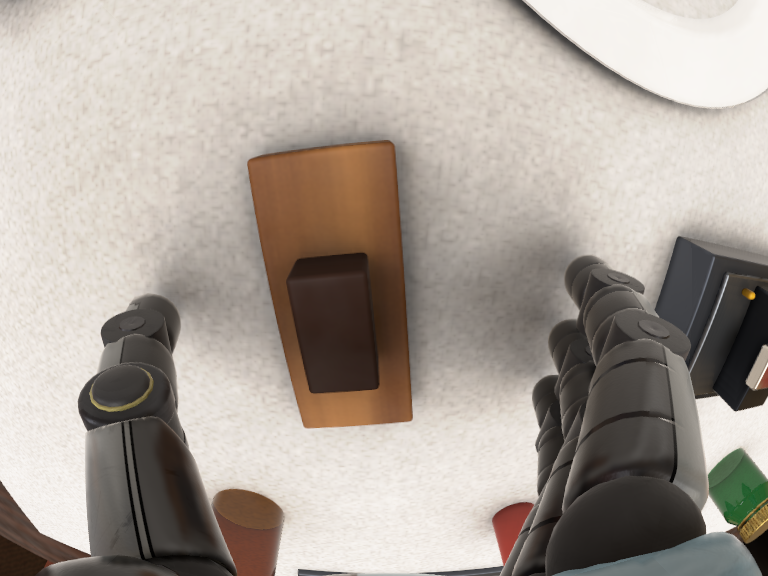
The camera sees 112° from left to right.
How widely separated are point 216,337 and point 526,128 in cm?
17.3

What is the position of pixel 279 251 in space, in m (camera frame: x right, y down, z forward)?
(-0.040, -0.014, 0.148)

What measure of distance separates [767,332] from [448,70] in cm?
20.6

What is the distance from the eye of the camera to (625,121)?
0.145m

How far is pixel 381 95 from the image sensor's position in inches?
5.57

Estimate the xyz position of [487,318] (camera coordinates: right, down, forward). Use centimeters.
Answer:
(5.0, 1.5, 18.3)

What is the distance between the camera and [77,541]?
0.967 ft

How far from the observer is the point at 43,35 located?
11.3 cm

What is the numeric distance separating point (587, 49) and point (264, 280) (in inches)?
6.78

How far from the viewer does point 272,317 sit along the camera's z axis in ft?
0.588

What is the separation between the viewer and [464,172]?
0.509ft

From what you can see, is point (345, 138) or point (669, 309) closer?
point (345, 138)

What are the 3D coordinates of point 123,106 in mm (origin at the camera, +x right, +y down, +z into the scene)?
(-116, -81, 135)

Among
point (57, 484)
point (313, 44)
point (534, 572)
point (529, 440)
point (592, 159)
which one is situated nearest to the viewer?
point (534, 572)

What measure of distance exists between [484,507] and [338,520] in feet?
0.348

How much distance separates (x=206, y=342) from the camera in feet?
0.603

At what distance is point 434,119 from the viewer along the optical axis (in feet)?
0.479

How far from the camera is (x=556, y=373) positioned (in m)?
0.199

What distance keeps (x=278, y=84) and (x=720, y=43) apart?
0.714ft

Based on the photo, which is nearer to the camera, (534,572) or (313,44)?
(534,572)

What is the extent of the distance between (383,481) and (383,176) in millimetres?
187

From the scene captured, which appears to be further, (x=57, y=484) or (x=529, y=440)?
(x=57, y=484)

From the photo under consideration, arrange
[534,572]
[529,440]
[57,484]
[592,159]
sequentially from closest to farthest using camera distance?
[534,572] < [592,159] < [529,440] < [57,484]
